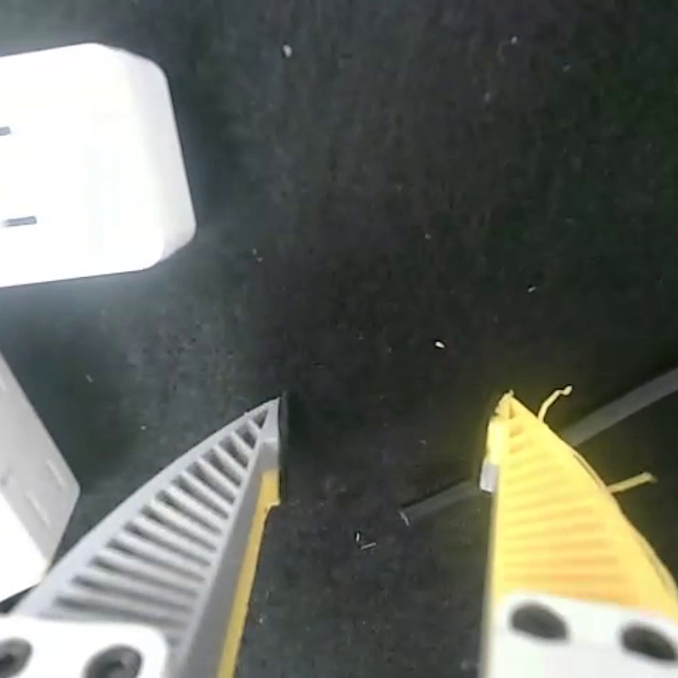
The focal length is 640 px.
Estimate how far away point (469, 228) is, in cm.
11.6
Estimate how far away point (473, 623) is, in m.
0.14
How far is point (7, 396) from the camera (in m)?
0.11
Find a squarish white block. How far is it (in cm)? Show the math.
Location: (52, 177)
Opposite edges: (32, 53), (58, 279)
Apparent size = sqrt((58 - 32)^2 + (279 - 53)^2) = 227 px
Real size: about 3.0 cm
Distance from the camera = focal length * real size / apparent size = 640 * 3.0 / 227 = 8.5 cm
